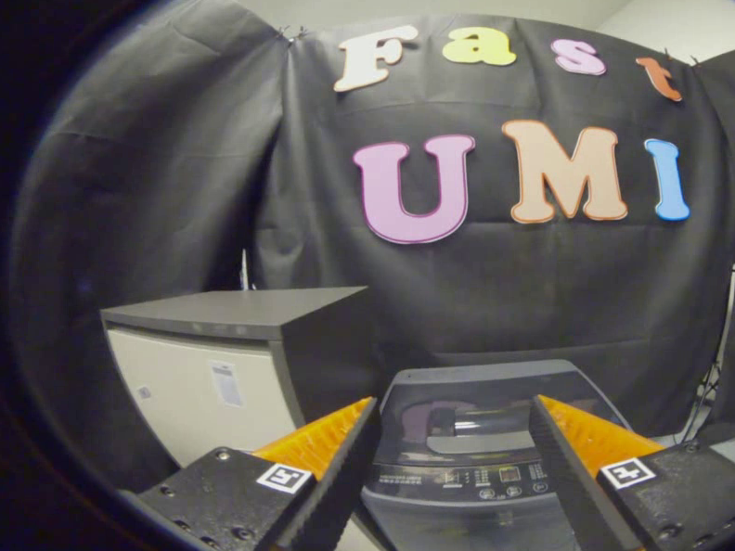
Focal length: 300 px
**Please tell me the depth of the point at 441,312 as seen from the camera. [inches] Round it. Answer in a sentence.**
Its depth is about 28 in.

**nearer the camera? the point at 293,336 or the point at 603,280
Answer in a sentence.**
It looks like the point at 293,336 is nearer.

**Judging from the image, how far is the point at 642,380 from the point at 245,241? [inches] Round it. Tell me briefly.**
Around 49 in, point to point.

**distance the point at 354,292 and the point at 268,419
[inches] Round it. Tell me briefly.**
9 in or so.

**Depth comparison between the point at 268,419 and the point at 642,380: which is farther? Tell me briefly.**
the point at 642,380

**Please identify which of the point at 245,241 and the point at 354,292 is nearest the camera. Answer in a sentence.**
The point at 354,292 is the nearer one.

